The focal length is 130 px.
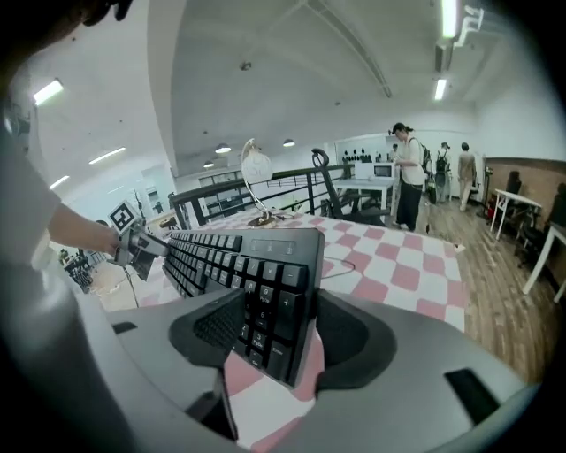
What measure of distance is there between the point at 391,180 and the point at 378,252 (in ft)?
6.422

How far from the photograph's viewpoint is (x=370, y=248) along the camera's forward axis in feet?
1.211

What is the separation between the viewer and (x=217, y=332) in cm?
6.5

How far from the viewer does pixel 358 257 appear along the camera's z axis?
0.342 meters

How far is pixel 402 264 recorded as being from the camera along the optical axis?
10.68 inches

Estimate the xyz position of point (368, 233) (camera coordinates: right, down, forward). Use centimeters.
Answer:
(31.9, 3.3, 44.9)

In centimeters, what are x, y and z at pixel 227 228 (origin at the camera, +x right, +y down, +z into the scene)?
(-32.4, 2.5, 75.9)

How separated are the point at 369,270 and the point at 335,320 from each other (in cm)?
29.6

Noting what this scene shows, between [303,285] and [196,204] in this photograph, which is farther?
[196,204]

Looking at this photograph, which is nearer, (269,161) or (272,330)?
(272,330)

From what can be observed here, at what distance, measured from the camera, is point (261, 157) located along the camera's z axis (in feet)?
1.684

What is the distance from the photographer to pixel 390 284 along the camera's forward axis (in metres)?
0.234

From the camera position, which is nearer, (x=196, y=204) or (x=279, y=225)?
(x=279, y=225)

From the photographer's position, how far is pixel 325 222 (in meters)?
0.610

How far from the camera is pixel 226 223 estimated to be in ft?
2.807

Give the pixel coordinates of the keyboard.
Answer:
[239, 257]

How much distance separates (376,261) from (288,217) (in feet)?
1.690

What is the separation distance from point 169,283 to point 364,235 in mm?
686
